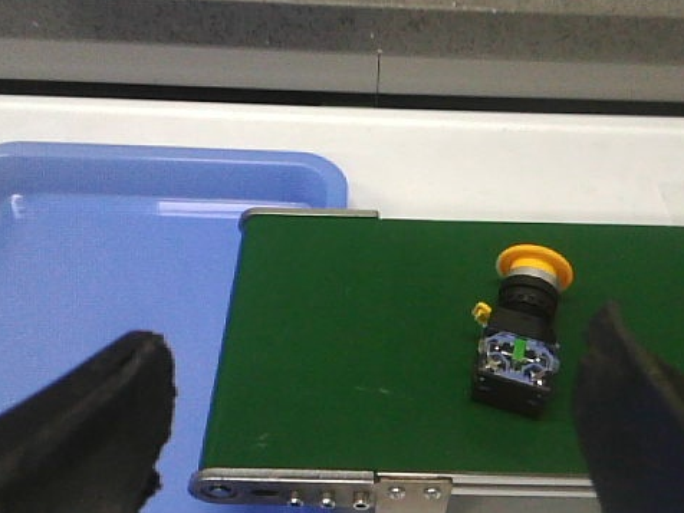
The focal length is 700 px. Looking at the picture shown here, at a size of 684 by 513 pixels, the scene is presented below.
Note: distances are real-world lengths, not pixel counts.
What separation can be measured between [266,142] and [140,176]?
10.3cm

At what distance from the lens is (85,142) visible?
497 millimetres

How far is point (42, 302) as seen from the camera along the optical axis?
44.9 cm

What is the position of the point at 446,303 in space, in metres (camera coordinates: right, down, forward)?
(0.055, 0.025, 0.368)

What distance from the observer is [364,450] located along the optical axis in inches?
12.48

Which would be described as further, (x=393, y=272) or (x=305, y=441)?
(x=393, y=272)

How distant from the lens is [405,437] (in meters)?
0.320

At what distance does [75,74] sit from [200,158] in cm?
15.8

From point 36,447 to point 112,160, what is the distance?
1.415 ft

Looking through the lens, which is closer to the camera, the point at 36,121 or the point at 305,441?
the point at 305,441

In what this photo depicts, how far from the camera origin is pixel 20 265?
0.467 meters

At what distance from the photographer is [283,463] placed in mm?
314

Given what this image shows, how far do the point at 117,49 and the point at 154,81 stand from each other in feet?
0.121

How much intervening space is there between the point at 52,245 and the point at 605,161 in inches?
15.91

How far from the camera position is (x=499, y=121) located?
567mm

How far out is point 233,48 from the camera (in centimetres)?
53.6

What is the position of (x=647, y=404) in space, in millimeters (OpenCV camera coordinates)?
(41, 20, 95)

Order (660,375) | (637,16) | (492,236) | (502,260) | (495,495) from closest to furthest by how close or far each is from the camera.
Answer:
(660,375), (495,495), (502,260), (492,236), (637,16)

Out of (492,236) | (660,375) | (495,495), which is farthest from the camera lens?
(492,236)

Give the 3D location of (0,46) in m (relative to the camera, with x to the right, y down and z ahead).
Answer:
(-0.258, -0.160, 0.547)

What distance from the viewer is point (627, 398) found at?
3.98 inches

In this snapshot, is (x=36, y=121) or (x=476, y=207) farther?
(x=36, y=121)

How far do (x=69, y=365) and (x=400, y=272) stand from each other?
19.9 cm
